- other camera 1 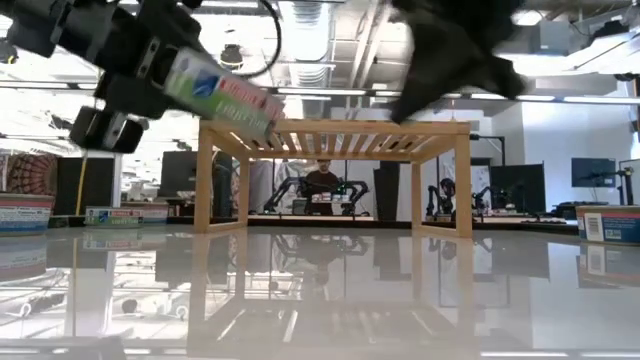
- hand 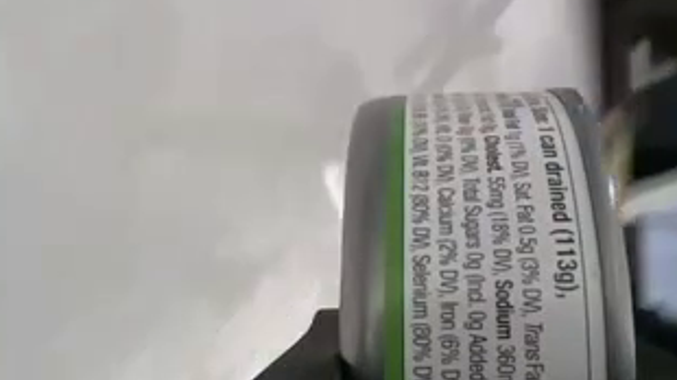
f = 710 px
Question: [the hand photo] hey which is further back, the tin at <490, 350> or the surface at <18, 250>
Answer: surface at <18, 250>

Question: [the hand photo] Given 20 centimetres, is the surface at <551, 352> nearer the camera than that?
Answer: yes

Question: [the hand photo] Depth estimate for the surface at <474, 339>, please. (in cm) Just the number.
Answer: 7.5

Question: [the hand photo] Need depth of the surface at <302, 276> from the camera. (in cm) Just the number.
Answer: 26.6

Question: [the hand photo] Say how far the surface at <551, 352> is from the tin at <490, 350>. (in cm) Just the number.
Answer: 0.7

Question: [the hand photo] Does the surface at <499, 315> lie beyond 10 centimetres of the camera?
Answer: no

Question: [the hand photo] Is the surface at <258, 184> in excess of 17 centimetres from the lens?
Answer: yes

